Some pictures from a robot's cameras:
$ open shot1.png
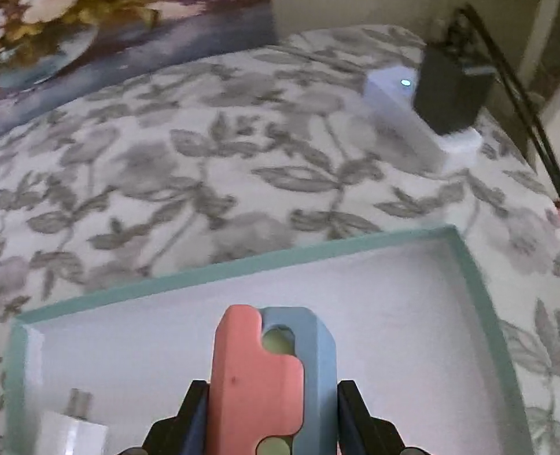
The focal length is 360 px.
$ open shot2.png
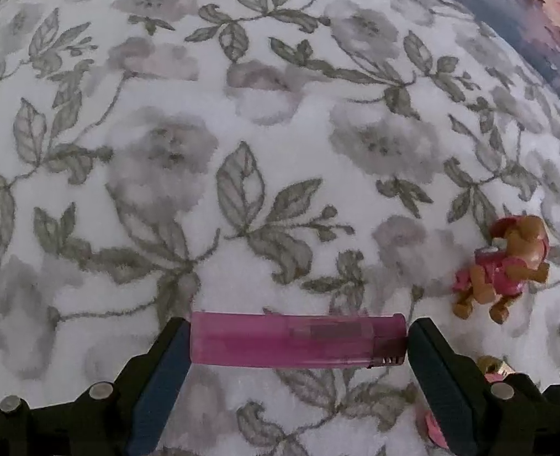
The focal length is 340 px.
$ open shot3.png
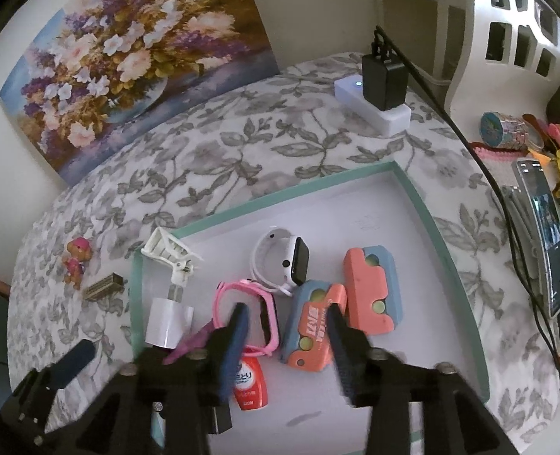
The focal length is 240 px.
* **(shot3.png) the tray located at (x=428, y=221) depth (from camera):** 17.9 cm
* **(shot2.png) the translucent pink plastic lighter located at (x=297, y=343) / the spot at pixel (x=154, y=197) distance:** 10.9 cm
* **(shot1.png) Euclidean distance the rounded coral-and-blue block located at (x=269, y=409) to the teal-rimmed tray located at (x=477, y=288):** 14.9 cm
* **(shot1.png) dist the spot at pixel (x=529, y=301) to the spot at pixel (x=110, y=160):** 36.7 cm
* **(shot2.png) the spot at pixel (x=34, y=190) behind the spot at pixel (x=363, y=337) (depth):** 4.6 cm
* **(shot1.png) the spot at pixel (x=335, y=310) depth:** 20.6 cm
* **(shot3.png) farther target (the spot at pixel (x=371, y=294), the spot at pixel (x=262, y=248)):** the spot at pixel (x=262, y=248)
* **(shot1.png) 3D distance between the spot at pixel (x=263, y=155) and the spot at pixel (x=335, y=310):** 14.4 cm
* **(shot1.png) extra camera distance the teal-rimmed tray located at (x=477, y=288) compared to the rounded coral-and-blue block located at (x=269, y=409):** 8.4 cm
